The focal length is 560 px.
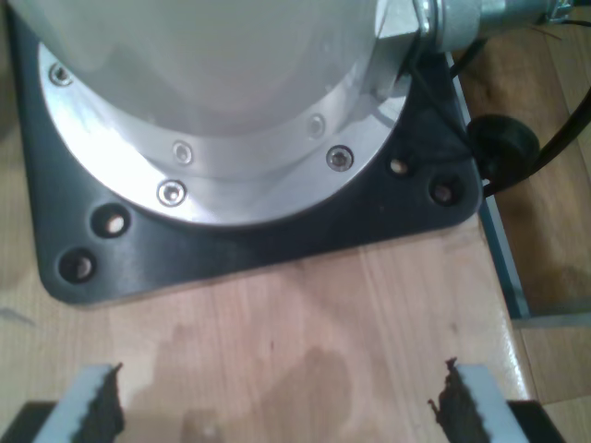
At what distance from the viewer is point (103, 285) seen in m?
0.179

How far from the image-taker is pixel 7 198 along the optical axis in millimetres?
189

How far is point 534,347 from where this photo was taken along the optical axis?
869mm

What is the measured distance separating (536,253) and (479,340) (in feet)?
2.511

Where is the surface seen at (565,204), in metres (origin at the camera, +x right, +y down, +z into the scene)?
(0.423, -0.034, 0.894)

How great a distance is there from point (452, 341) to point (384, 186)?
0.179ft

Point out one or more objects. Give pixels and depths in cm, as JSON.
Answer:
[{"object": "black plate", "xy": [277, 245], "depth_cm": 18.2}]

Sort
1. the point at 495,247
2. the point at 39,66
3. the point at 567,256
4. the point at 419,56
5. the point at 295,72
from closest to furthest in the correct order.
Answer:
the point at 295,72 < the point at 419,56 < the point at 39,66 < the point at 495,247 < the point at 567,256

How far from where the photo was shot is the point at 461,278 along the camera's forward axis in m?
0.186

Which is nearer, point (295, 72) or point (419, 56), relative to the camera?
point (295, 72)

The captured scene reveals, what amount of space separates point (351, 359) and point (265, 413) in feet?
0.104

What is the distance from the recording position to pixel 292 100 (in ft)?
0.465

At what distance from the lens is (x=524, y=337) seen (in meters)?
0.871

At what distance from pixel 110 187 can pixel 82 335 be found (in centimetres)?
4.8

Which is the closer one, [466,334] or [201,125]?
[201,125]

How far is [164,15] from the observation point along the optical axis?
0.325 feet

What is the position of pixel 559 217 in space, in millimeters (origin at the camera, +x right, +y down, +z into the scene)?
(411, -13, 890)

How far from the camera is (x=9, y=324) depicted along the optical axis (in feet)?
0.593
